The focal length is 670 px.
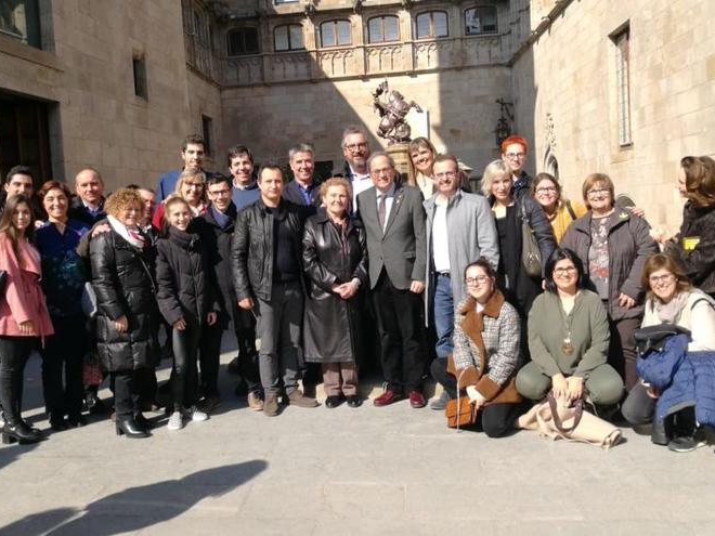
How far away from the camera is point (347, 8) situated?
26.1 metres

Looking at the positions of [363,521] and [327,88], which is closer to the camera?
[363,521]

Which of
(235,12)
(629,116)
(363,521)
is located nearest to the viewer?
(363,521)

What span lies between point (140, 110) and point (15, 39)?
3.26 meters

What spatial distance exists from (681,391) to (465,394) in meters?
1.28

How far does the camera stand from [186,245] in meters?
4.75

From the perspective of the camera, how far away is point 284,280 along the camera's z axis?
16.8 feet

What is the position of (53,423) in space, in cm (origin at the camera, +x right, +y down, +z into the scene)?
(-218, 112, 466)

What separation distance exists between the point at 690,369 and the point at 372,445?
1.93 m

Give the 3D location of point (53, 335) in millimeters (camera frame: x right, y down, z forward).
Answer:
(-2154, 477, 4610)

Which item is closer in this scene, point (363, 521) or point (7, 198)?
point (363, 521)

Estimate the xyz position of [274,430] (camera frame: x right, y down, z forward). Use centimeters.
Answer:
(-57, 112, 458)

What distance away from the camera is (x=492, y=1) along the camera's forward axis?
26260 mm

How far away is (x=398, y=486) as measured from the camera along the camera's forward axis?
140 inches

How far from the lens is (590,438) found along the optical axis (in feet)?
13.6

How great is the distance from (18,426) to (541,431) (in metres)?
3.45

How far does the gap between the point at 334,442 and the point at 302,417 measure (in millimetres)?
628

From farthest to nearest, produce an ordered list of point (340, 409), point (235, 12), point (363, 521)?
point (235, 12) → point (340, 409) → point (363, 521)

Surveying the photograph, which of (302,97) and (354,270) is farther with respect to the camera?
(302,97)

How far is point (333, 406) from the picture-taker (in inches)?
202

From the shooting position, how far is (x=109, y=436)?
14.8 feet

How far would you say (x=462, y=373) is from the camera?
14.9 feet

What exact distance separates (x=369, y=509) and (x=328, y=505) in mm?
213
